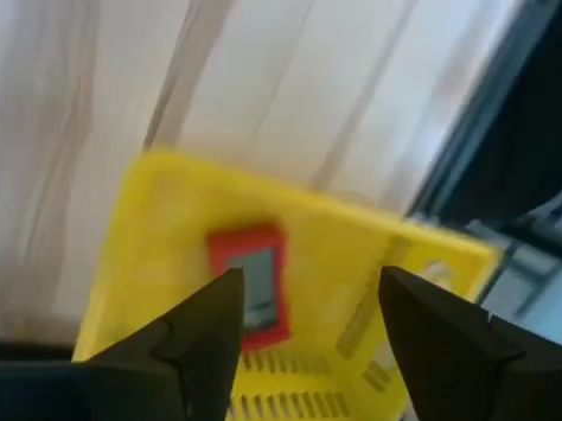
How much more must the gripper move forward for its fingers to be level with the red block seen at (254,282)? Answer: approximately 0.064m
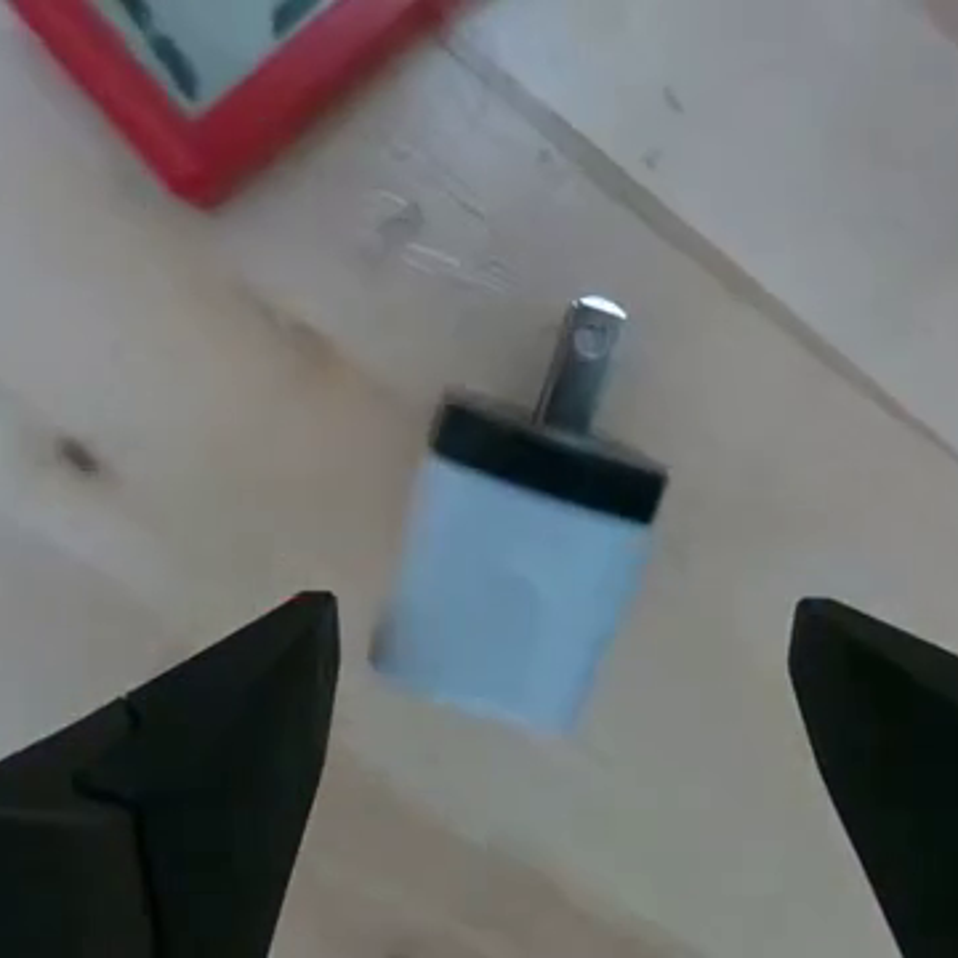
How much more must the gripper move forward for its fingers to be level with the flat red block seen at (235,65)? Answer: approximately 0.014m
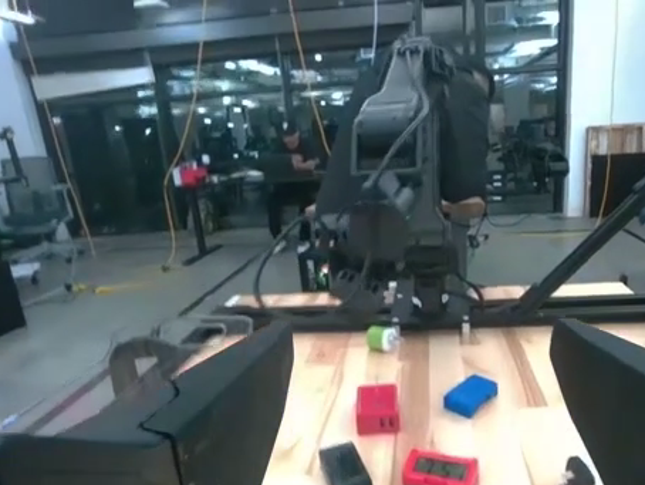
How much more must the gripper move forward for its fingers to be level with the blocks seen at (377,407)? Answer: approximately 0.312m
